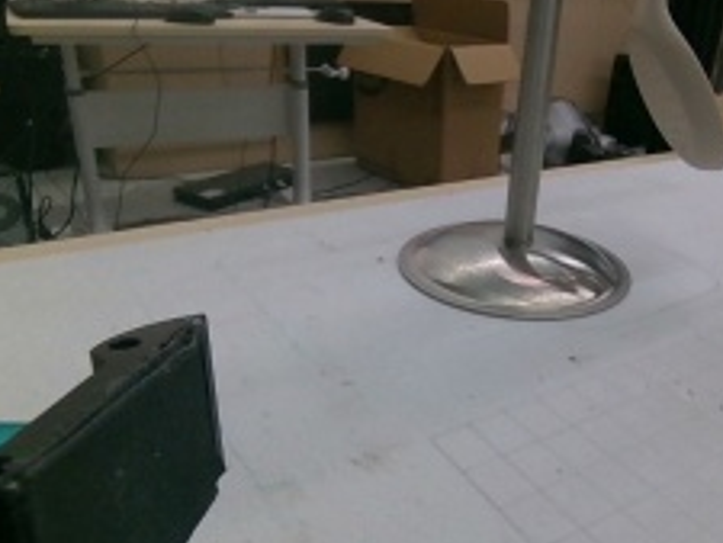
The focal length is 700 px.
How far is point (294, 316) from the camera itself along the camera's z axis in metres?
0.39

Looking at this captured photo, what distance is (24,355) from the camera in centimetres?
35.5

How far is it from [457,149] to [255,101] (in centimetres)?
65.0

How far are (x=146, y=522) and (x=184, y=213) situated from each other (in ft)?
7.52

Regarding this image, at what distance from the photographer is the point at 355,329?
0.37 meters

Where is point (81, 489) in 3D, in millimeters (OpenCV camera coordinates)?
(-24, 19, 65)

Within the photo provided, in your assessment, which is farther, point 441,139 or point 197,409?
point 441,139

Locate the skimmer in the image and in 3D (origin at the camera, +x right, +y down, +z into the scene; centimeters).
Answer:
(676, 72), at (17.5, -11.1, 37.2)

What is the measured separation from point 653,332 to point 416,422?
0.522 ft

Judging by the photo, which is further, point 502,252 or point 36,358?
point 502,252

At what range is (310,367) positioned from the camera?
340 mm

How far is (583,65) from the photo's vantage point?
9.858ft

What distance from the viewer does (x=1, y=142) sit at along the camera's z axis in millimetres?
2524

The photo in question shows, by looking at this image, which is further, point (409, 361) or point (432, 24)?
point (432, 24)

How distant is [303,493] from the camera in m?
0.26

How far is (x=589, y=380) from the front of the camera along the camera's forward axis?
1.072 feet

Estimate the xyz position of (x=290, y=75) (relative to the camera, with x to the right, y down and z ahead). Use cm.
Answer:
(-19.1, -55.5, 206.8)

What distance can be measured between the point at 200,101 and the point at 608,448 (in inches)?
75.50
